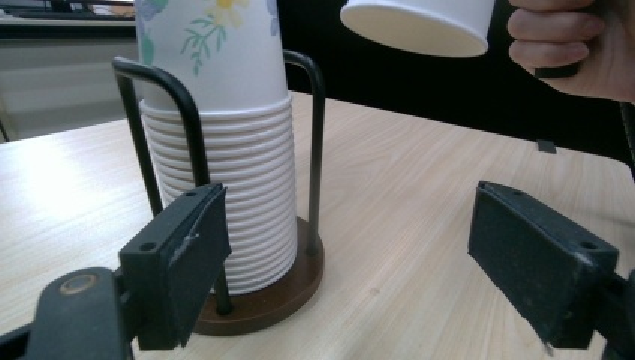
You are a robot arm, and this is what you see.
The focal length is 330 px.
<question>How far does the spot at column 186, row 30 lie from the point of view of this shot? Roughly is fine.</question>
<answer>Estimated at 12 cm.</answer>
<question>How far does the spot at column 205, row 221 lie from the point of view of this shot? Roughly is fine.</question>
<answer>Estimated at 8 cm.</answer>
<question>How far does the spot at column 297, row 236 lie from the point of view of this shot? Roughly is fine.</question>
<answer>Estimated at 20 cm.</answer>
<question>How far does the spot at column 229, row 329 lie from the point of view of this shot? Roughly is fine.</question>
<answer>Estimated at 17 cm.</answer>
<question>How far does the spot at column 593, row 83 lie from the point of view of this shot? Roughly is fine.</question>
<answer>Estimated at 21 cm.</answer>
